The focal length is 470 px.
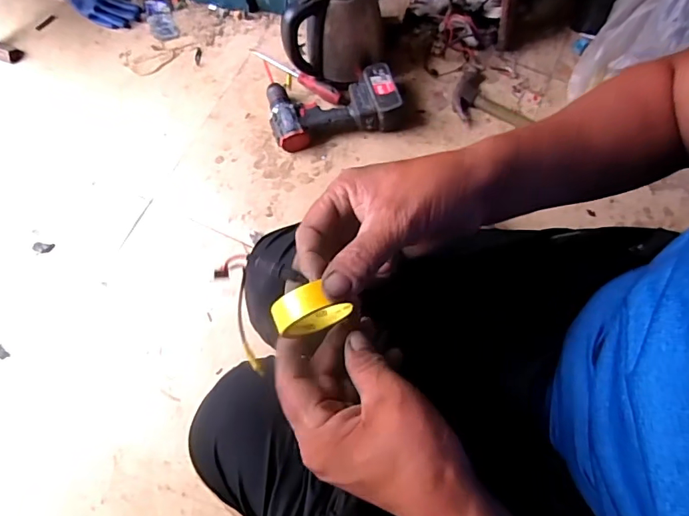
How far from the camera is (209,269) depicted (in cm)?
87.7

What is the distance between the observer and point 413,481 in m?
0.263

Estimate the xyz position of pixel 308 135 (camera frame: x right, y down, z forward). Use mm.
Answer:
(-67, -236, 917)

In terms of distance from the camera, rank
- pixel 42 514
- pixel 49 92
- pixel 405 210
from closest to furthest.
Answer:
1. pixel 405 210
2. pixel 42 514
3. pixel 49 92

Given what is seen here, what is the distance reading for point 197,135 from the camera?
38.18 inches

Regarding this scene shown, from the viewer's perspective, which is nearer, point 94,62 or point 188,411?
point 188,411

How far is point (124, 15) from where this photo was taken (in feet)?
3.485

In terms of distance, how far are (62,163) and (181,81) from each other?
0.281 meters

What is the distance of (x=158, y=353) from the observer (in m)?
0.840

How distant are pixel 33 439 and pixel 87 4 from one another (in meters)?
0.874

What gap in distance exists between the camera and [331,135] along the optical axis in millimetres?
942

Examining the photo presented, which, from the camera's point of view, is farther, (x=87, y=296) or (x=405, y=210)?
(x=87, y=296)

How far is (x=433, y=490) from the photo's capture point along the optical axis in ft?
0.861

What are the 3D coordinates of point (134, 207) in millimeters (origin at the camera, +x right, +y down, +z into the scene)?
(-390, -94, 925)

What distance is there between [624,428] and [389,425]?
0.571ft

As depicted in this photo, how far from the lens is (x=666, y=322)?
0.281m

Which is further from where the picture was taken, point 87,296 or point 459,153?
point 87,296

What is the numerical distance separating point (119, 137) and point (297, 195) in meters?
0.376

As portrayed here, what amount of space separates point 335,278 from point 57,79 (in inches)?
40.24

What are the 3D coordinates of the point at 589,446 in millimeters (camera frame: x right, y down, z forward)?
(191, 147, 353)

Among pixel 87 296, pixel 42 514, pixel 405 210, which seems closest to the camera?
pixel 405 210

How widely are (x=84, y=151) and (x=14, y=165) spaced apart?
0.472 feet

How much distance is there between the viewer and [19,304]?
0.885m
